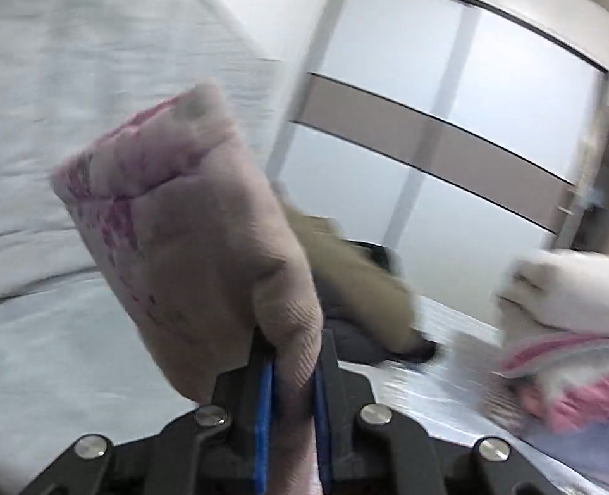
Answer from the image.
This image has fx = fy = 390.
Q1. What is the depth value of pixel 86,339? Answer in a sentence.
A1. The distance between the lens and pixel 86,339 is 0.528 m.

Q2. Report the depth value at pixel 215,281. Answer in a sentence.
A2. The distance between the lens and pixel 215,281 is 0.106 m.

Q3. Looking at this photo, what's the depth of pixel 412,42? Answer in a sentence.
A3. Looking through the camera, pixel 412,42 is about 2.172 m away.

Q4. What's the camera depth reading for pixel 382,359? Answer in a sentence.
A4. Measured from the camera, pixel 382,359 is 0.846 m away.

